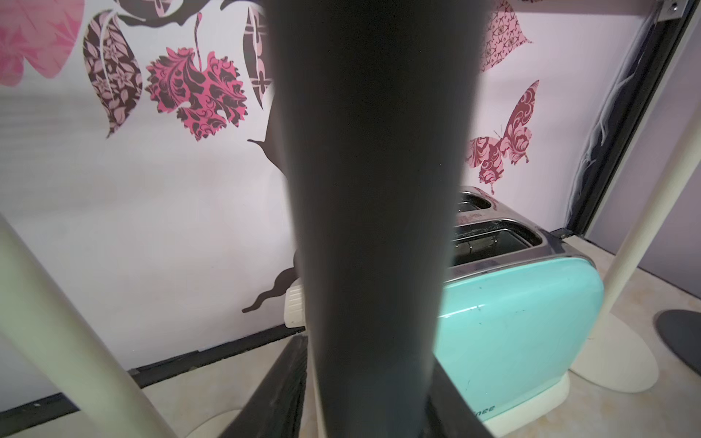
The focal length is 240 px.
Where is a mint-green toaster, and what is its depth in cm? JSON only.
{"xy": [524, 288], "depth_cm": 17.1}
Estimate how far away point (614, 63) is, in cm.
45.9
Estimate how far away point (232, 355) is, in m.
0.337
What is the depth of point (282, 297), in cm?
37.6
